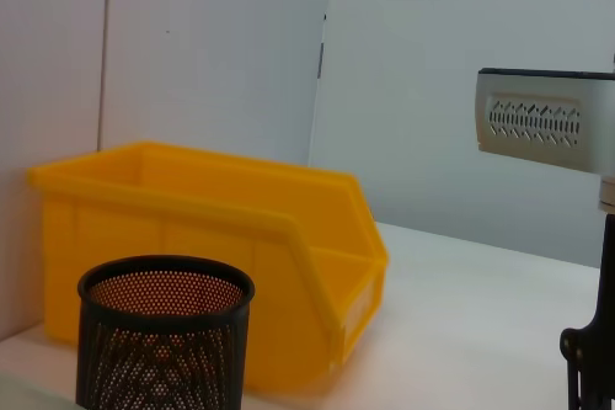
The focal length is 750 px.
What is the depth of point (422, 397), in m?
0.49
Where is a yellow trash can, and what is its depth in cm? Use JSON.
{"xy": [238, 246], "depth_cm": 45.1}
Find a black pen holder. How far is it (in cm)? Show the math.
Location: (165, 346)
Opposite edges: (78, 347), (245, 351)
Size in pixels = sqrt((245 - 78)^2 + (351 - 347)^2) = 167 px
Real size ≈ 7.6 cm
Depth = focal length * real size / size in pixels = 750 * 7.6 / 167 = 34.1 cm
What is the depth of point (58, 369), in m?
0.48
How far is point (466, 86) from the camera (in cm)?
91.5
